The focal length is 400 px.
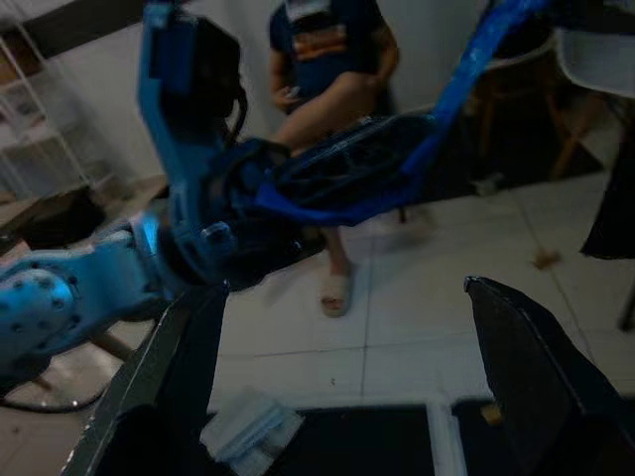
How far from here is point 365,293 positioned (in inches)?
49.76

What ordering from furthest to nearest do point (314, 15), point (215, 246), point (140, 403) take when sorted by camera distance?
1. point (314, 15)
2. point (215, 246)
3. point (140, 403)

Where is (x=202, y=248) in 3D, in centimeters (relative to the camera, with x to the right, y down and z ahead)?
(-4.7, 0.7, 16.7)

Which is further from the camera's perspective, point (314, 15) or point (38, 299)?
point (314, 15)

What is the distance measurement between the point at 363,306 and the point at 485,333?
1.137m

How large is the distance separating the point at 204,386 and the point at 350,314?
3.763ft

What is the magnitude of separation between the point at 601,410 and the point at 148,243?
0.193m

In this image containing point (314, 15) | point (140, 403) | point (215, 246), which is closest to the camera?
point (140, 403)

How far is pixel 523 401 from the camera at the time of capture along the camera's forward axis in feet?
0.264

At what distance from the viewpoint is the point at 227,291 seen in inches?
4.65

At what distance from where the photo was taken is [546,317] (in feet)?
0.268

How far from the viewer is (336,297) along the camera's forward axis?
1.231m

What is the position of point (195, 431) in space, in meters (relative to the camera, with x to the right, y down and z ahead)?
(-0.024, 0.040, 0.080)

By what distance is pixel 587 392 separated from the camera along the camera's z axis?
6.5 centimetres

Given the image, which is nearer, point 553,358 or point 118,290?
point 553,358

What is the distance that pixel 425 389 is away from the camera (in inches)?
37.04

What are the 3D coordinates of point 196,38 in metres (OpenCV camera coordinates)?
(-0.050, -0.080, 0.169)

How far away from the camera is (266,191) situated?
0.170m

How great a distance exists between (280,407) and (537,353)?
1022mm

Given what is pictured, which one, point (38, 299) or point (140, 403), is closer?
point (140, 403)

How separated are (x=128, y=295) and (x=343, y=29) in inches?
51.79

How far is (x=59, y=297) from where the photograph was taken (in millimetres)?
204
